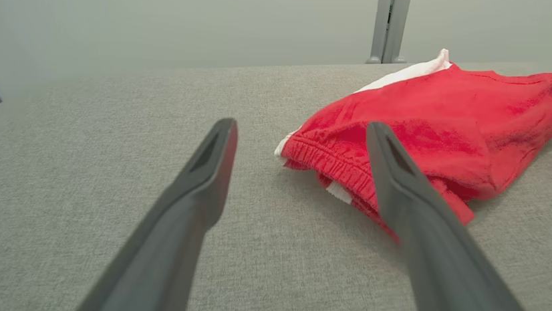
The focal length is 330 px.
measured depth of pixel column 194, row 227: 8 cm
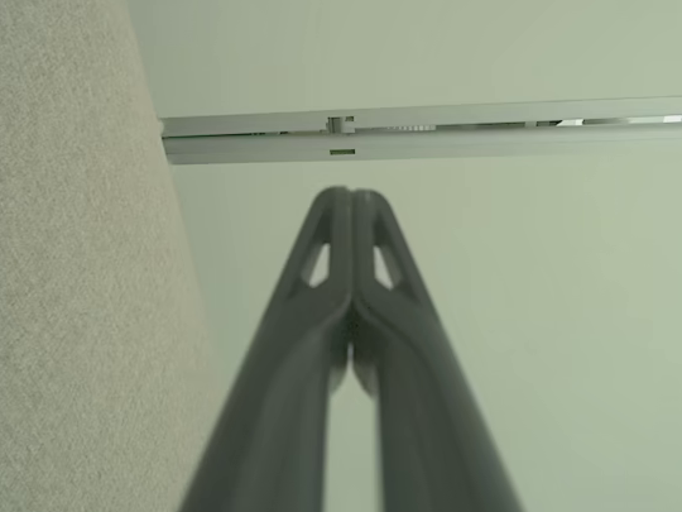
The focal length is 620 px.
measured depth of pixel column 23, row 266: 27 cm
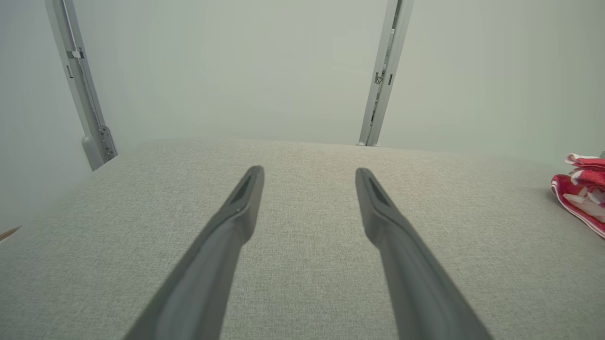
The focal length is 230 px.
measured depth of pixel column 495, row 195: 39 cm
